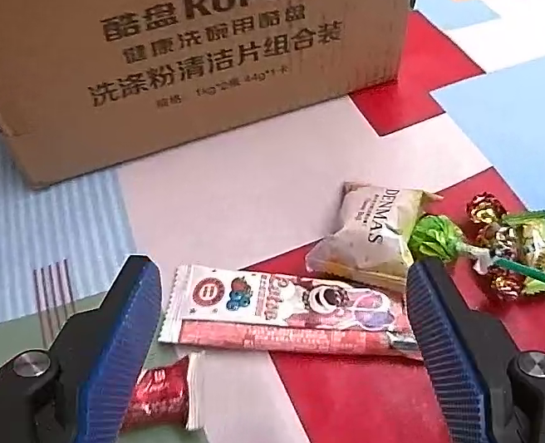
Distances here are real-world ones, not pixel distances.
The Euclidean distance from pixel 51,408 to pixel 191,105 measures 20.3 cm.
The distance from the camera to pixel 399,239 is 20.8 cm.
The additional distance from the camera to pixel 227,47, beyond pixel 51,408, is 15.8 cm.
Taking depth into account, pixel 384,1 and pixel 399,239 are 12.8 cm apart.
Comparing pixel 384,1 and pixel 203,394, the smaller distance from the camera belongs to pixel 203,394.
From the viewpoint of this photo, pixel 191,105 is 25.7 cm away.
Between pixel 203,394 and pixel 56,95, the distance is 15.0 cm.
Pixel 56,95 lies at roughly 22.1 cm from the camera.
